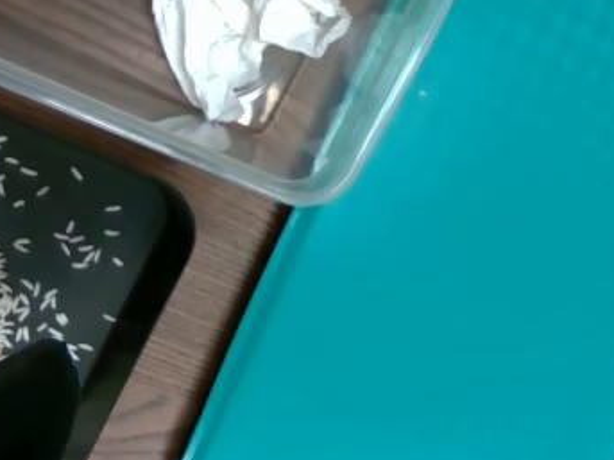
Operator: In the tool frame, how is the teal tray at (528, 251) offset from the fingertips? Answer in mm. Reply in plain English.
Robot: Go 104 mm right, 125 mm down and 218 mm forward.
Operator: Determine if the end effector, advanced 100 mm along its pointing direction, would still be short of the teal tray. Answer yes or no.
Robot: Yes.
